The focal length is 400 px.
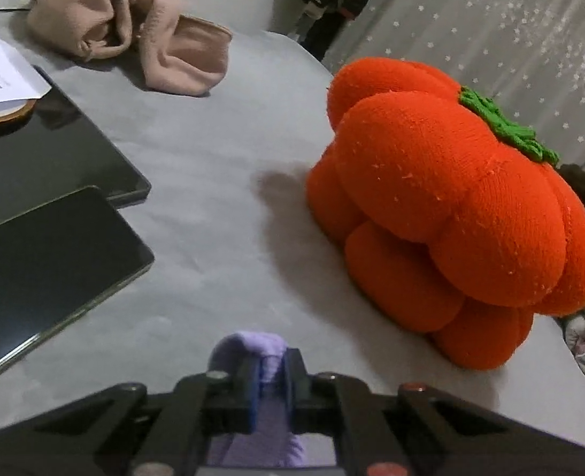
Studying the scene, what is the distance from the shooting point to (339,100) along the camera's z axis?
39.5 centimetres

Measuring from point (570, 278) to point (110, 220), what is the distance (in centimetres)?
39.6

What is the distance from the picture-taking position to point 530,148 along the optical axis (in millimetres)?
341

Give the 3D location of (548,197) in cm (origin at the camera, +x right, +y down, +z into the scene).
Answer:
(23.1, -3.9, 30.4)

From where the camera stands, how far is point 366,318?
38.9 cm

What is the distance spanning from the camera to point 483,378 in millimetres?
441

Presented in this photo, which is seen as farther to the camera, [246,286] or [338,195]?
[338,195]

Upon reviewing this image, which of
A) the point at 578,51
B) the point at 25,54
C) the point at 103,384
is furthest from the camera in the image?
the point at 578,51

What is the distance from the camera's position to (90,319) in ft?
0.702

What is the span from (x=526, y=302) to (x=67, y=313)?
349mm

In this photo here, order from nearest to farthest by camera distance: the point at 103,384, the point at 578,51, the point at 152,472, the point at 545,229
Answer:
the point at 152,472 < the point at 103,384 < the point at 545,229 < the point at 578,51

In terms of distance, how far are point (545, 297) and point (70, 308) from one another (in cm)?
39.5

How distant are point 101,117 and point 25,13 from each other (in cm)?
34.9

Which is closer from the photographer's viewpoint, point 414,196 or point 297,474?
point 297,474

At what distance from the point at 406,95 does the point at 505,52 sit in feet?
7.229

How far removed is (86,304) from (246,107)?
517 millimetres

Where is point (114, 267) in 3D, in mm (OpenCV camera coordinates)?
(-117, 18, 244)

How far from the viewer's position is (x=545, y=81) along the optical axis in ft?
6.103

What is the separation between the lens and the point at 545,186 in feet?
1.024

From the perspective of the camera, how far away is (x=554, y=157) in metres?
0.356

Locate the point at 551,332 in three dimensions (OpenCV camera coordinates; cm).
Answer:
(64.7, 22.3, 81.7)

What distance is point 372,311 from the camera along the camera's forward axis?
40.3 centimetres

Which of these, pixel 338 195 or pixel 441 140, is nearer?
pixel 441 140
